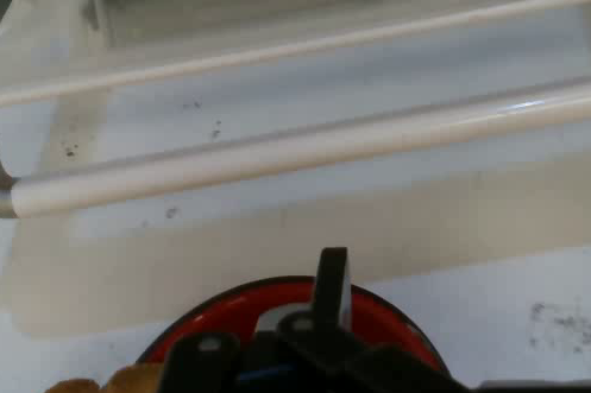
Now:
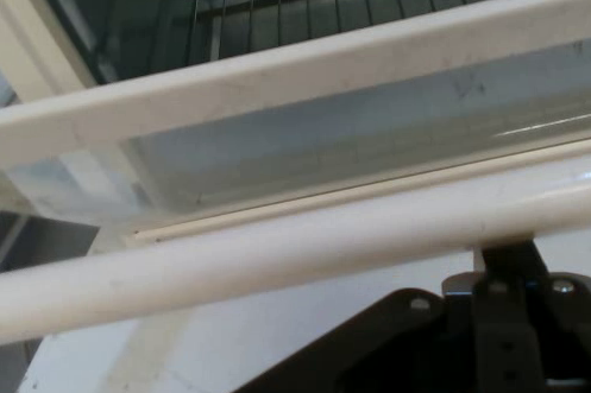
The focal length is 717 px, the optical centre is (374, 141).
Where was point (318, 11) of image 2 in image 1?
out of view
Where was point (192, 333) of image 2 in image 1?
[109, 52]
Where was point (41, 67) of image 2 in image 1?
out of view
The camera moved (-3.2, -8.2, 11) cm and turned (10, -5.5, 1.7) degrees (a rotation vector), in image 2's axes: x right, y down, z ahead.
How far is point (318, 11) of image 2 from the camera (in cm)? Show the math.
In image 1: out of view, so can't triangulate
Estimated depth ≈ 58.0 cm
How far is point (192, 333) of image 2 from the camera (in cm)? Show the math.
In image 1: (109, 52)
Lens distortion: small
Corrected for the turn = (109, 52) rotated by (-10, 5.5, -1.7) degrees = (185, 185)
Disparity in y = 185 − 333 = -148 px
Pixels from centre = 185 − 141 = 44 px
Depth = (focal length × move down − pixels from centre × move ahead) ÷ disparity = (717 × (-8.2) − 44 × 11) ÷ (-148) = (-5879.4 − 484) ÷ (-148) = -6363.4 ÷ (-148) = 43.0 cm
